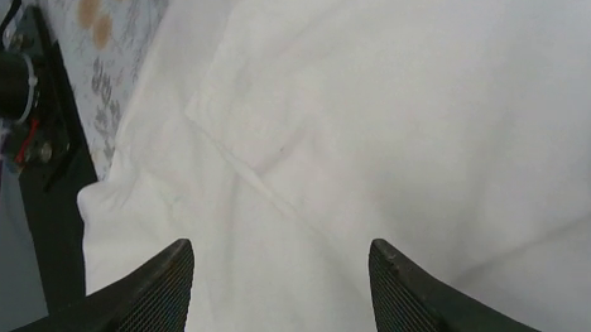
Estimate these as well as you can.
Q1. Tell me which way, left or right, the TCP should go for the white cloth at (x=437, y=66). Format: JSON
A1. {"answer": "right"}

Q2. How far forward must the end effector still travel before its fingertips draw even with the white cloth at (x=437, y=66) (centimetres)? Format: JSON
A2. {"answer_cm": 8.7}

